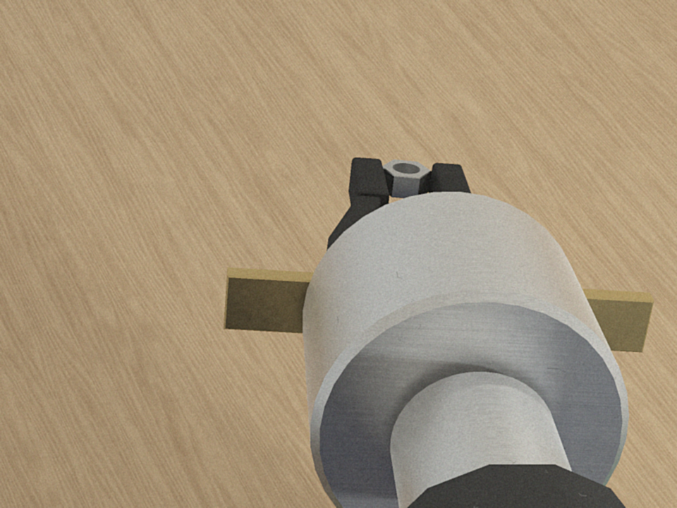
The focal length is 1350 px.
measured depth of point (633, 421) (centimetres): 192
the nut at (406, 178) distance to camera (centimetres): 48
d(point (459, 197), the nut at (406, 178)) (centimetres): 11
